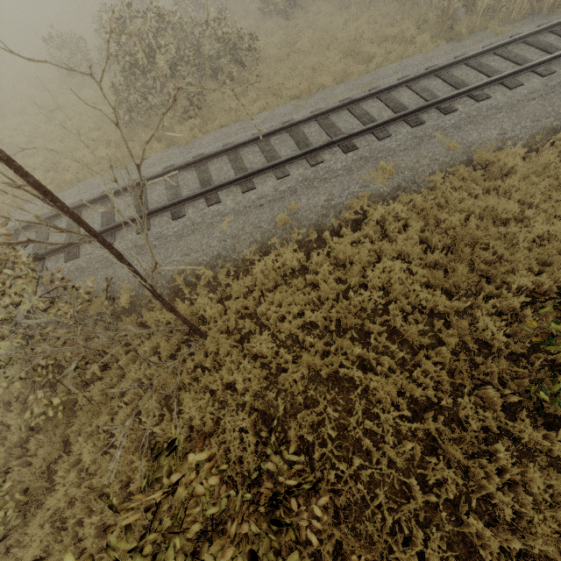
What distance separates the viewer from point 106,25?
1316 centimetres

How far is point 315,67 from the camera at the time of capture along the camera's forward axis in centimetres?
1127

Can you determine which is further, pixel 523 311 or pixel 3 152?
pixel 523 311

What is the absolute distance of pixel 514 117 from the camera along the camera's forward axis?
25.3ft

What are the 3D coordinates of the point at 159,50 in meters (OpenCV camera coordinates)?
(-4.14, -7.90, 9.62)

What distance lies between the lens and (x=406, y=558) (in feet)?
12.7

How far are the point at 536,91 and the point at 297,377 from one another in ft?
33.9

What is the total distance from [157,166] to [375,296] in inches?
325

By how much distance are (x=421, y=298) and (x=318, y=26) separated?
14.5m

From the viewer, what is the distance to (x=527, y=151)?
294 inches

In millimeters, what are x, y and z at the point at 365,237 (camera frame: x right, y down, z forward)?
(2179, -1084, 7152)

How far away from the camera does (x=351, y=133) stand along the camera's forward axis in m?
7.97

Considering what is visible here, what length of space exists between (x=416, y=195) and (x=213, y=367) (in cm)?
647

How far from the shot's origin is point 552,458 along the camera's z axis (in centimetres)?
443

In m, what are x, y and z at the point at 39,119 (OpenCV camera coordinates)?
(-11.57, -7.73, 13.48)

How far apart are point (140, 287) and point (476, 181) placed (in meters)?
8.86

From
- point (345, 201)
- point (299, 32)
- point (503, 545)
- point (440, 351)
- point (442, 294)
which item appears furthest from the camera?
point (299, 32)

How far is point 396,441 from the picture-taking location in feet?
15.8

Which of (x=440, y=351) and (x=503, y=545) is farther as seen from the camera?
(x=440, y=351)

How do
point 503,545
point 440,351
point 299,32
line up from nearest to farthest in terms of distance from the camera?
1. point 503,545
2. point 440,351
3. point 299,32

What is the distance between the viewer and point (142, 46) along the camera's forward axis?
29.9 ft

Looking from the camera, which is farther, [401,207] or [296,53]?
[296,53]

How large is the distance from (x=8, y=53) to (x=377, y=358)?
3072cm
